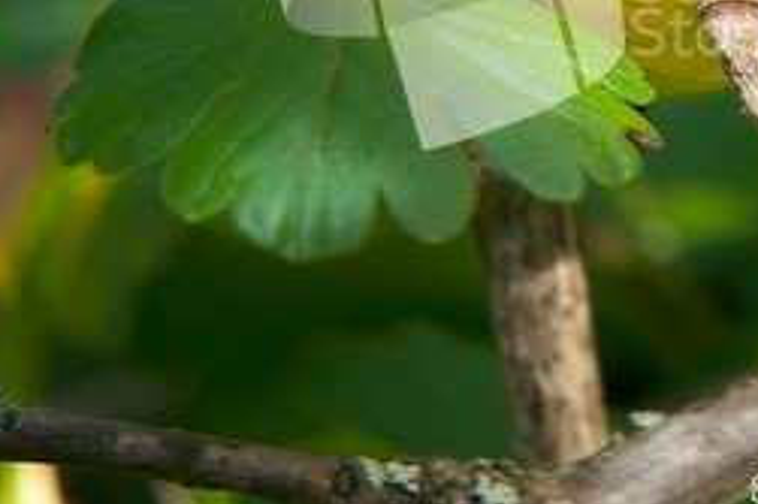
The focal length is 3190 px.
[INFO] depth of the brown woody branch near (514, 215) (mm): 140
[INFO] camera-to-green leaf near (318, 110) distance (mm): 129
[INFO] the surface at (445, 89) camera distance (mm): 127
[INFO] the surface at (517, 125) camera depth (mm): 127
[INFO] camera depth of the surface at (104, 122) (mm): 131
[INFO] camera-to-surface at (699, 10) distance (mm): 121
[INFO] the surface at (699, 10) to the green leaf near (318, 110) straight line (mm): 18
